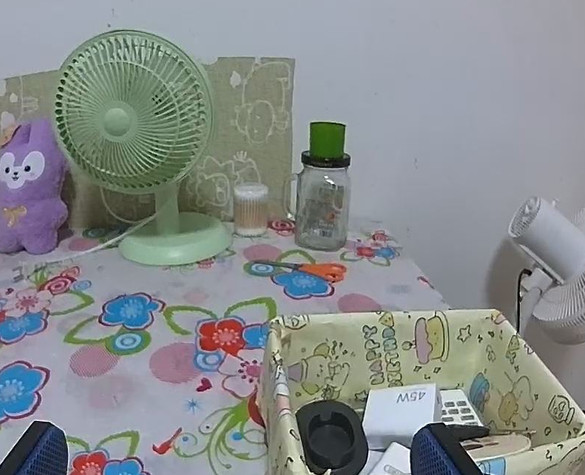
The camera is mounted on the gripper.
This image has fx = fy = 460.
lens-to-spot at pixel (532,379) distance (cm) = 28.6
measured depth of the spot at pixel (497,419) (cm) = 31.7
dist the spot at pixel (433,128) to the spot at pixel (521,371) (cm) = 57.9
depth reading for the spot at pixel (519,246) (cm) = 75.7
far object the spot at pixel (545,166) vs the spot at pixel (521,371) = spot at pixel (545,166)
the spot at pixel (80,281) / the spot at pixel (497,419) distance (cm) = 52.6
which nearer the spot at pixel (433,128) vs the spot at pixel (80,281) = spot at pixel (80,281)
